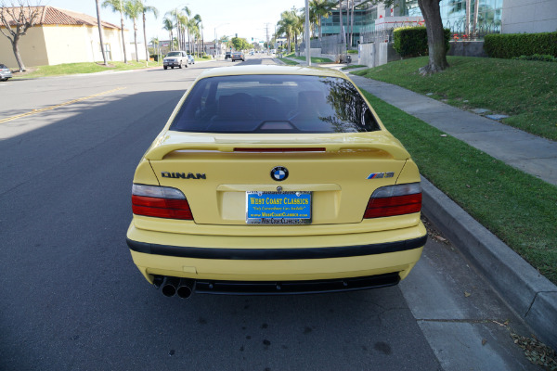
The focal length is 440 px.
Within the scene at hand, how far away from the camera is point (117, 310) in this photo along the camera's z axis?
312 centimetres

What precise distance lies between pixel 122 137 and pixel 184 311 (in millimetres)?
6655

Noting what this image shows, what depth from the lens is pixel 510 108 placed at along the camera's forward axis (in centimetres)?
960

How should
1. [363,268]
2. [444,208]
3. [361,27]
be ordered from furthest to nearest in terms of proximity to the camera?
[361,27]
[444,208]
[363,268]

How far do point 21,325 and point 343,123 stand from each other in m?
2.61

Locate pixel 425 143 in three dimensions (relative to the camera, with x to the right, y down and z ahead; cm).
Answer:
(243, -70, 723)

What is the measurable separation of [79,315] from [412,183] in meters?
2.43

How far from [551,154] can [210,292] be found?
584 cm

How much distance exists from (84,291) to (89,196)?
97.0 inches

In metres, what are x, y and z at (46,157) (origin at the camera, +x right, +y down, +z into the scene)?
(-3.97, -0.49, 7.52)

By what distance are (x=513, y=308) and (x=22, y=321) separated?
3.41 meters

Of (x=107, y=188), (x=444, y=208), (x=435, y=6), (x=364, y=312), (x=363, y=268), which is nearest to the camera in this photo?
(x=363, y=268)

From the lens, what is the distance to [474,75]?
13.6 metres

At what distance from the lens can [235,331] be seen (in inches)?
113

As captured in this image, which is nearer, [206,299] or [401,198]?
[401,198]

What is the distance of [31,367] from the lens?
99.9 inches

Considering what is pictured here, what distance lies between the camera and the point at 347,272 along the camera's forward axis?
8.56ft

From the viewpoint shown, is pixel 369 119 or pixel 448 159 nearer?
pixel 369 119

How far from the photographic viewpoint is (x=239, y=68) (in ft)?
13.4

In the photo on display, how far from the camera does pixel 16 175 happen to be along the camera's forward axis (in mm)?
6449

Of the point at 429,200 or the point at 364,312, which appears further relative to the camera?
the point at 429,200

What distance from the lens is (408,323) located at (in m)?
2.94

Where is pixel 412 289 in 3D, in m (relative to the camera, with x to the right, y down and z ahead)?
(1.03, 0.80, 3.37)
